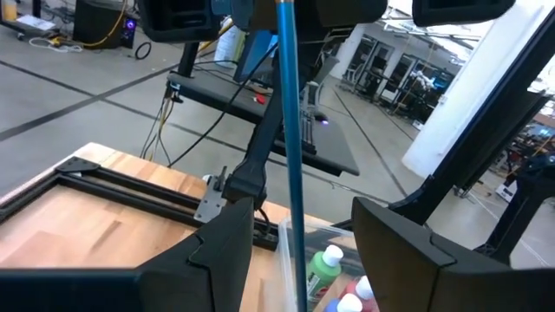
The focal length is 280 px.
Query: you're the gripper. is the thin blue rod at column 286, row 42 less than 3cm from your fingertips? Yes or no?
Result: No
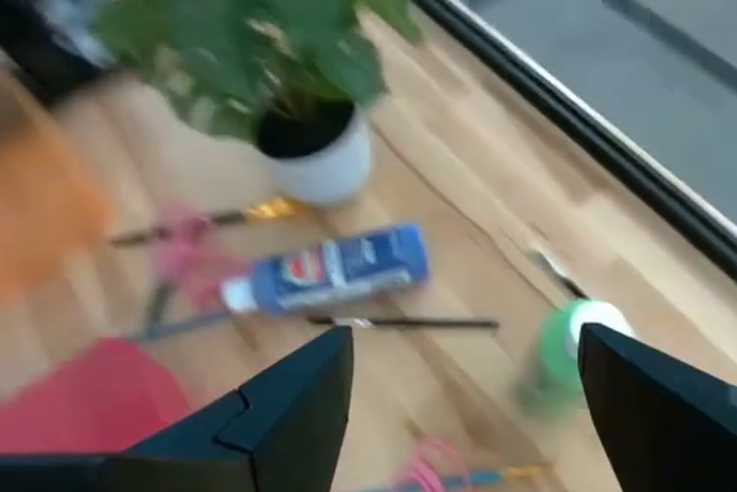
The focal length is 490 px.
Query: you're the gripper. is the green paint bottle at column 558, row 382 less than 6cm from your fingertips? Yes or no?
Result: No
